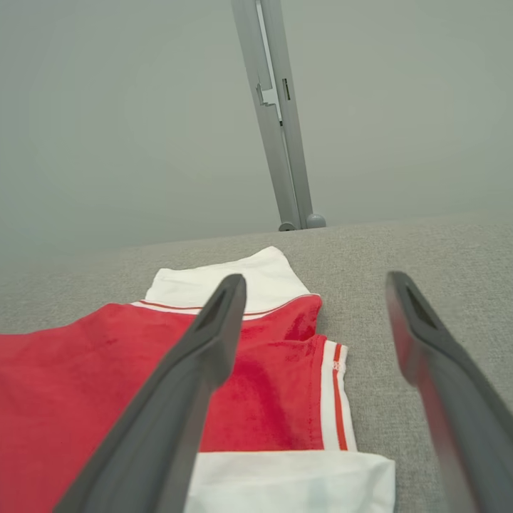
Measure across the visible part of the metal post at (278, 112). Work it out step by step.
True size ≈ 7.5 cm
Edge pixels: (257, 117), (297, 109)
Size in pixels = √((297 - 257)² + (117 - 109)²) = 41 px
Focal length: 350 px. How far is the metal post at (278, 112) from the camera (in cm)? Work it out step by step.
Depth = focal length × true size / size in pixels = 350 × 7.5 / 41 = 64.0 cm
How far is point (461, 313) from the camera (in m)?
0.251
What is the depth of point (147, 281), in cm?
36.1
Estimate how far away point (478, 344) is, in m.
0.225
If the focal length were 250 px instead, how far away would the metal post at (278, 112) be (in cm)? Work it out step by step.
Depth = focal length × true size / size in pixels = 250 × 7.5 / 41 = 45.7 cm
